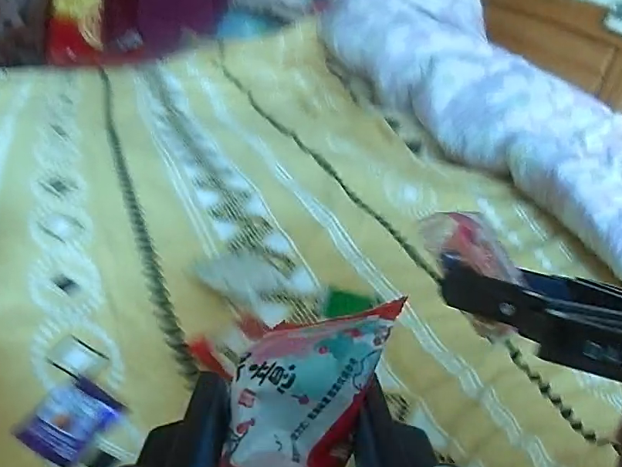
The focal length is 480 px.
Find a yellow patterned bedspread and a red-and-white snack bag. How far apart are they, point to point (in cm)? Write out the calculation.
Yellow patterned bedspread: at (66, 196), depth ~ 55.1 cm
Red-and-white snack bag: at (302, 381), depth ~ 9.9 cm
Difference in the image plane ~ 30.1 cm
Depth difference = 55.1 - 9.9 = 45.2 cm
Distance = sqrt(difference in the image plane**2 + depth difference**2) = sqrt(30.1**2 + 45.2**2) = 54.3 cm
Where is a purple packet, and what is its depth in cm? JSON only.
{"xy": [76, 409], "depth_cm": 30.9}
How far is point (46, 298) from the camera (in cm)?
40.5
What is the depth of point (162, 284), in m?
0.46
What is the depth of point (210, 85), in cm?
107.0
